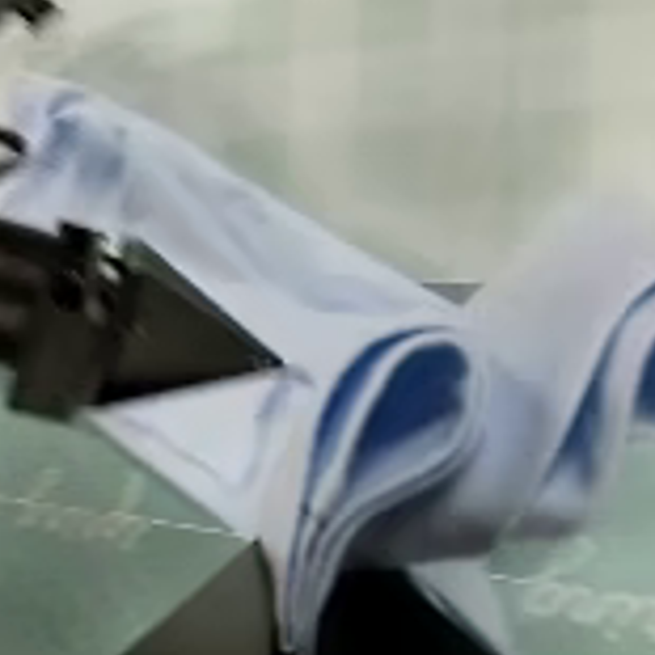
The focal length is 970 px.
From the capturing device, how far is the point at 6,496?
59.2 cm

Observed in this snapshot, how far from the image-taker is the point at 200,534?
1.720 ft

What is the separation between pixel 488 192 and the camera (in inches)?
18.32

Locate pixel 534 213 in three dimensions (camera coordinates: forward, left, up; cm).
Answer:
(45.4, -9.6, 5.3)

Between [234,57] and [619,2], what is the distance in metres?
0.20

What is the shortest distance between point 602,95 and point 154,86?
255 millimetres

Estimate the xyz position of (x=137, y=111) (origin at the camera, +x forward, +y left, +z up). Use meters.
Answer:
(0.567, 0.111, 0.126)

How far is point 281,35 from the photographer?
524mm

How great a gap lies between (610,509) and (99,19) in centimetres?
40.6

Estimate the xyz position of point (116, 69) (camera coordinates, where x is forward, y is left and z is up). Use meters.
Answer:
(0.577, 0.125, 0.153)

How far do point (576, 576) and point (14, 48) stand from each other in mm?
464

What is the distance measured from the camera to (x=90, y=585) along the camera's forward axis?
0.55 metres

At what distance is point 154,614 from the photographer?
0.53 meters

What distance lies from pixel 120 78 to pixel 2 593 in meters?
0.32

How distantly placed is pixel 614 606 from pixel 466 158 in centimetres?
21.6

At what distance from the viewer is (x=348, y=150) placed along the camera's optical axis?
50.1 cm

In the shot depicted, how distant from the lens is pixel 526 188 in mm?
457

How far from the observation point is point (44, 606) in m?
0.57
